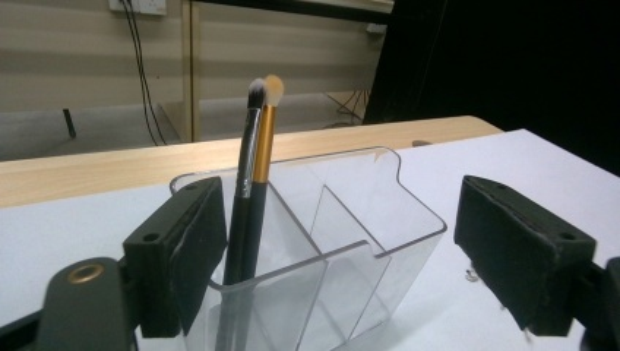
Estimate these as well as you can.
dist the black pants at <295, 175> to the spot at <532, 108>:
Black pants not found
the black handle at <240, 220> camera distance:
143 millimetres
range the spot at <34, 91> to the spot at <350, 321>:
1344 millimetres
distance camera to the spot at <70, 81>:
1094 millimetres
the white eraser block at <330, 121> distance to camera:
Not in view
